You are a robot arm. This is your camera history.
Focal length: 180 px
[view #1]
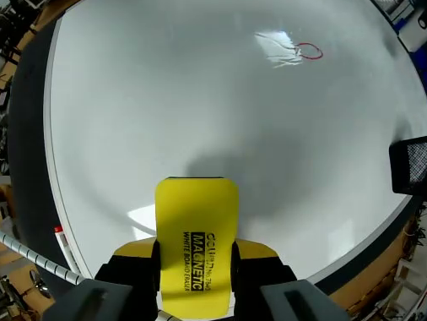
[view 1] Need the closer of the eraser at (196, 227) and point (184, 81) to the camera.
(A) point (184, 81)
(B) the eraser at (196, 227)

(B) the eraser at (196, 227)

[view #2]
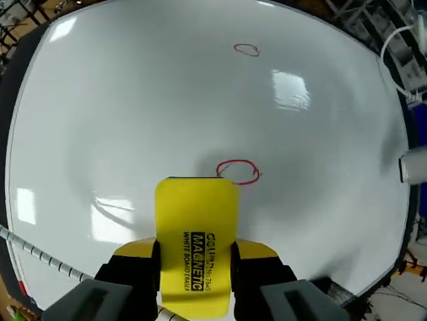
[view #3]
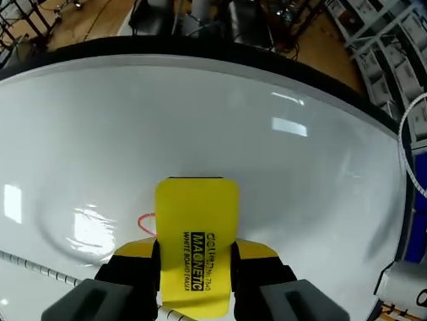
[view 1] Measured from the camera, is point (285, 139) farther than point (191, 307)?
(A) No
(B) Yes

(B) Yes

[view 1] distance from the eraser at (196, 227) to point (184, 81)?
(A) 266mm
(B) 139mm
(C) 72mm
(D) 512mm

(B) 139mm

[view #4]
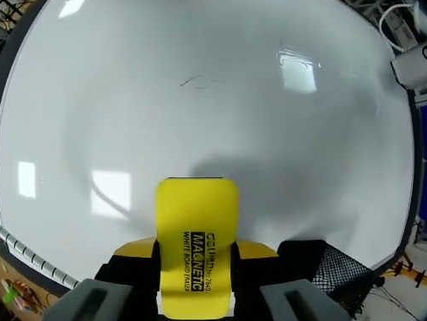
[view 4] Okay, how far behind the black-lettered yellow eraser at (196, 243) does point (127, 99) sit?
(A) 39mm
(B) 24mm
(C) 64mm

(C) 64mm

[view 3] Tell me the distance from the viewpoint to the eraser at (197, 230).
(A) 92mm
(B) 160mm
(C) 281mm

(A) 92mm

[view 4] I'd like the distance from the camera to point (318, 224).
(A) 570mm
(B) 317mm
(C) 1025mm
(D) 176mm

(D) 176mm

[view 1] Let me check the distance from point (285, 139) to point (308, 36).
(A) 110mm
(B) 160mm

(B) 160mm

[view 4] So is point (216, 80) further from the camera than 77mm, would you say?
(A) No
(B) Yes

(B) Yes

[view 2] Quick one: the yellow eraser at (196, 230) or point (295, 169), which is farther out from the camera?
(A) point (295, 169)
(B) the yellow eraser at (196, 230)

(A) point (295, 169)

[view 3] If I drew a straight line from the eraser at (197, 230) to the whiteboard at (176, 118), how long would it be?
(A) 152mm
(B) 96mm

(B) 96mm

